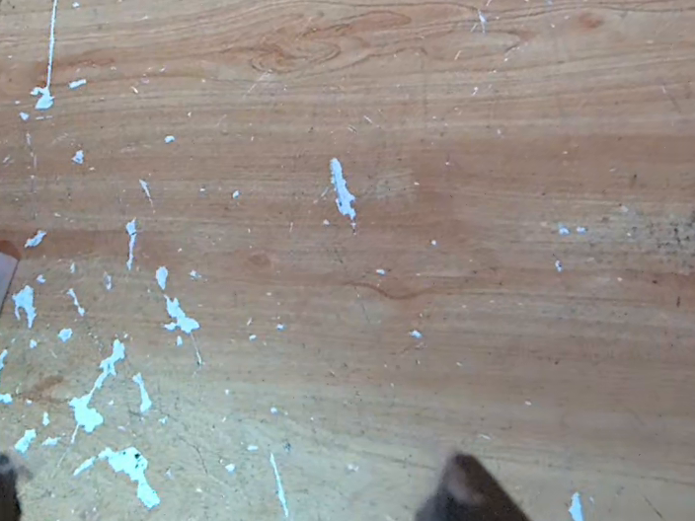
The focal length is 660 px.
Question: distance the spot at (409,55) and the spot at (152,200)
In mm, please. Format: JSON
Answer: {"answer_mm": 141}

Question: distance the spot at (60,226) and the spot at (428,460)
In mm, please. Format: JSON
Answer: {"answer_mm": 193}

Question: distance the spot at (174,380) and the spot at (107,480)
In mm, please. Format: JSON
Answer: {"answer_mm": 45}

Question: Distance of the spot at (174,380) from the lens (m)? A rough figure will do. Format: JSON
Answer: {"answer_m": 0.29}

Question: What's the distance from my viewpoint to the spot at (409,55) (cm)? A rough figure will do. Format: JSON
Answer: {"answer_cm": 32}

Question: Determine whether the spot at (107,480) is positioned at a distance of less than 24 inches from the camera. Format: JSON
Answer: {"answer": true}

